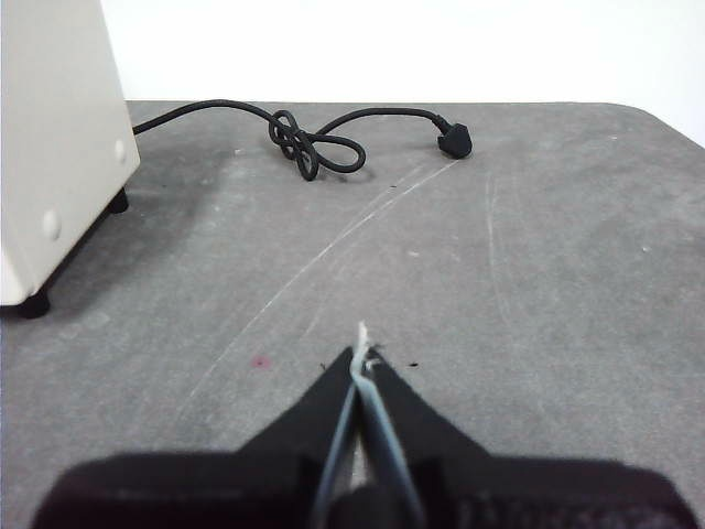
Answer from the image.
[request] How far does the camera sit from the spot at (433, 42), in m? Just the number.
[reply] 0.656
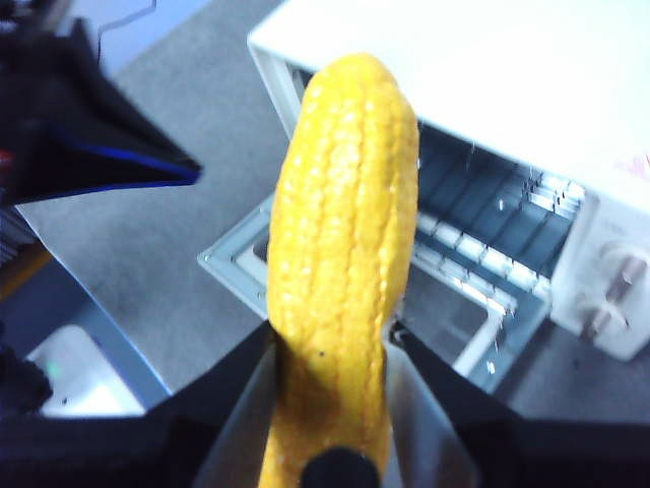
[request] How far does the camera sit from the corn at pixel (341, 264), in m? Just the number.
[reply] 0.110
